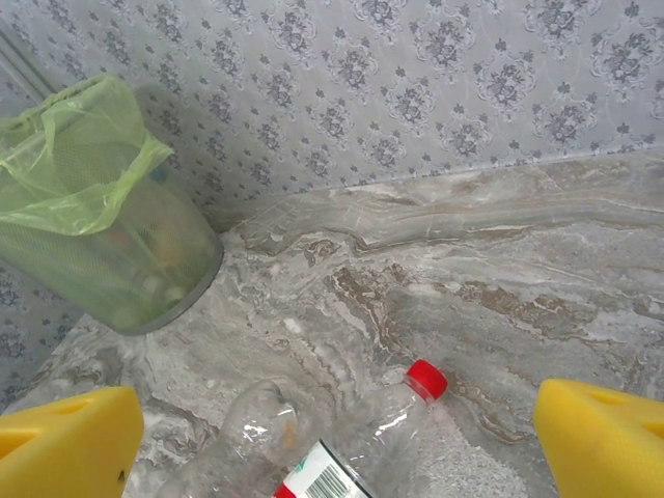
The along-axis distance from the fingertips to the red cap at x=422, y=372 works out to 7.0 inches.
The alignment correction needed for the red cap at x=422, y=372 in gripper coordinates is 2.8 inches to the right and 6.0 inches down.
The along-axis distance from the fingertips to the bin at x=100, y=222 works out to 13.4 inches.
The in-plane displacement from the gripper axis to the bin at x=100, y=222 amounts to 10.0 inches to the left and 3.5 inches down.
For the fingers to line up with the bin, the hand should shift 10.0 inches to the left.
